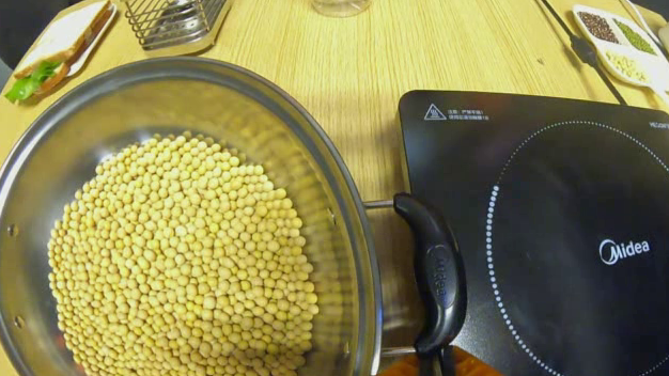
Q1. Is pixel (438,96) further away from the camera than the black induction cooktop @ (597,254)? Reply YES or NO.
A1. YES

